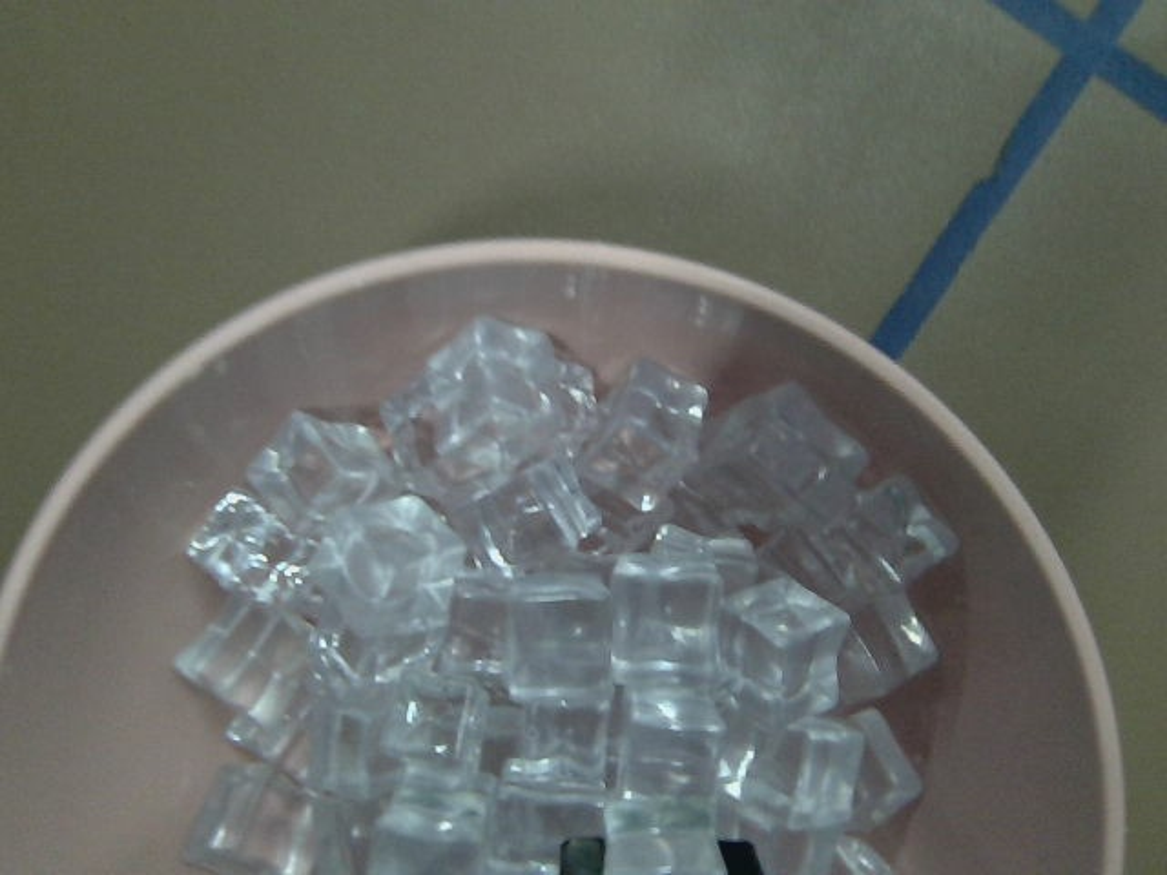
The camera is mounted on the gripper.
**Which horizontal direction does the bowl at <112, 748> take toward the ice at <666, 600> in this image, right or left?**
right

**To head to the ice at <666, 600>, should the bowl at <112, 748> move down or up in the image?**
up

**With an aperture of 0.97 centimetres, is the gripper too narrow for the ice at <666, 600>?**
yes

